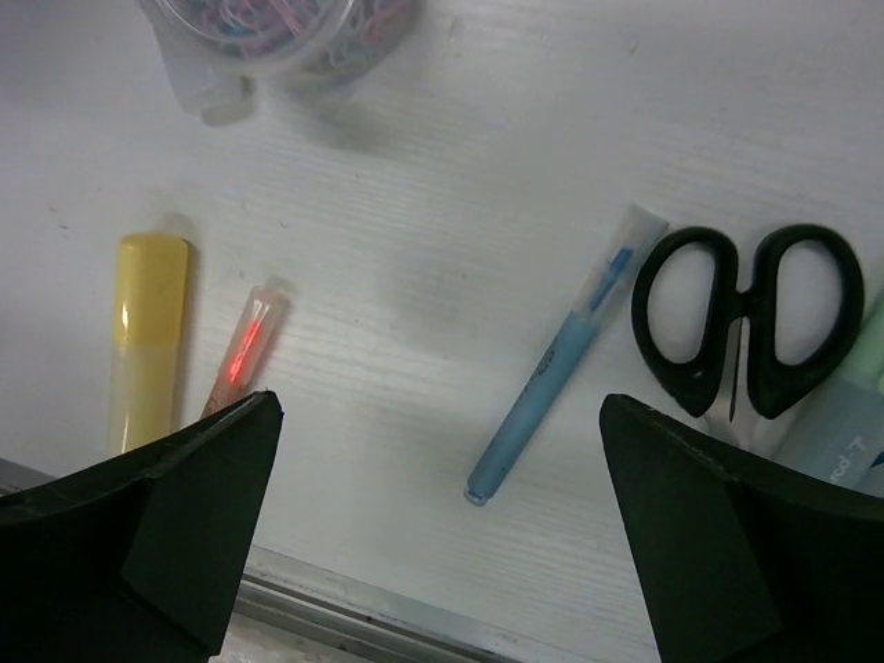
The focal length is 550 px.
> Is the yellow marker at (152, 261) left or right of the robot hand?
left
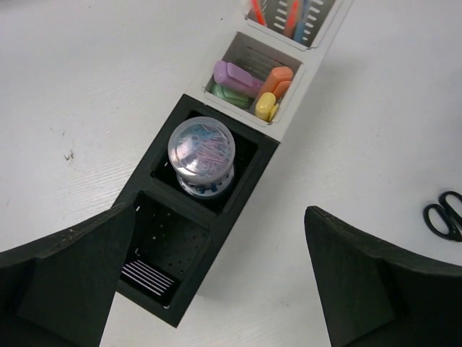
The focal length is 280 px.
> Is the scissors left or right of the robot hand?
right
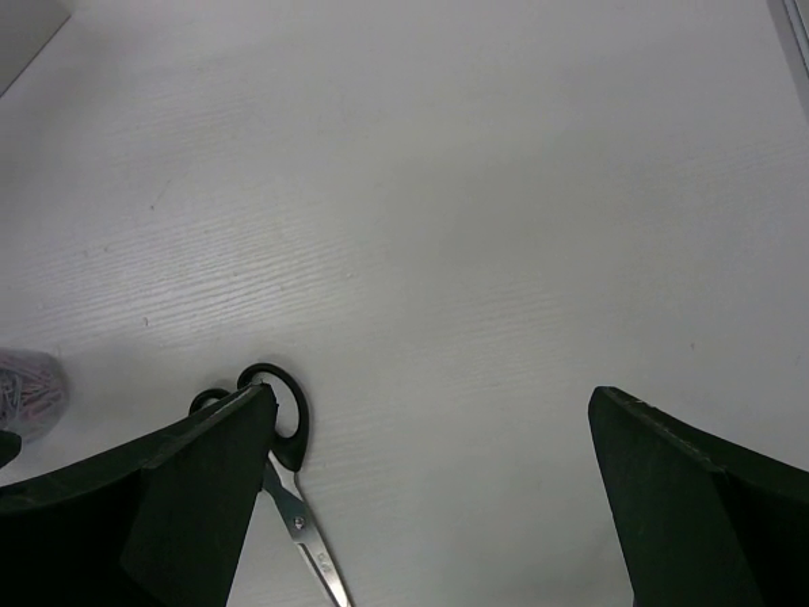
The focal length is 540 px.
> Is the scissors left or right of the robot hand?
left
